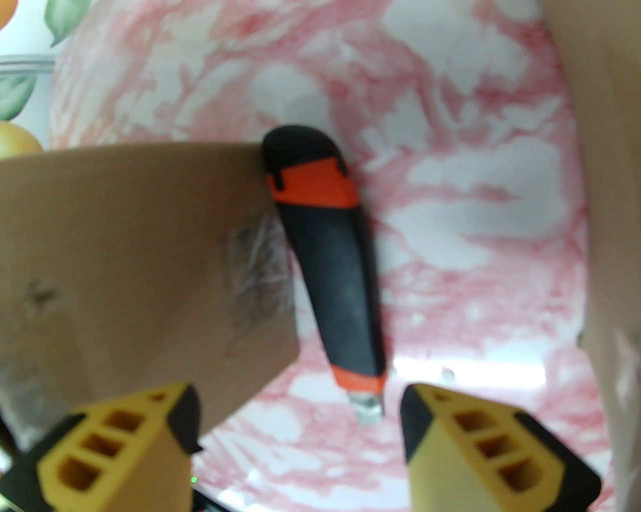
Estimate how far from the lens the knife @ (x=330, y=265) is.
It's about 15.2cm away.
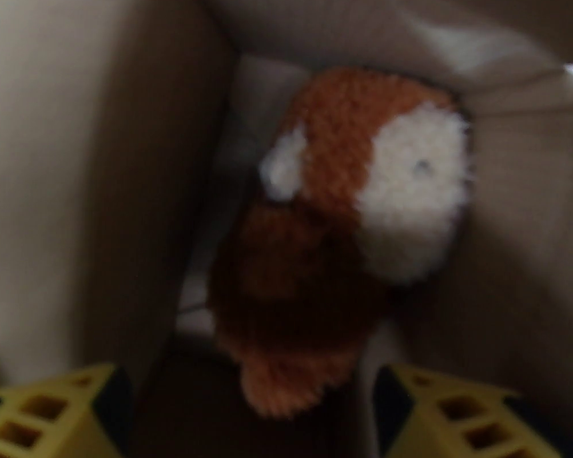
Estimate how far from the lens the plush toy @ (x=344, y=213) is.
It's about 15.3cm away.
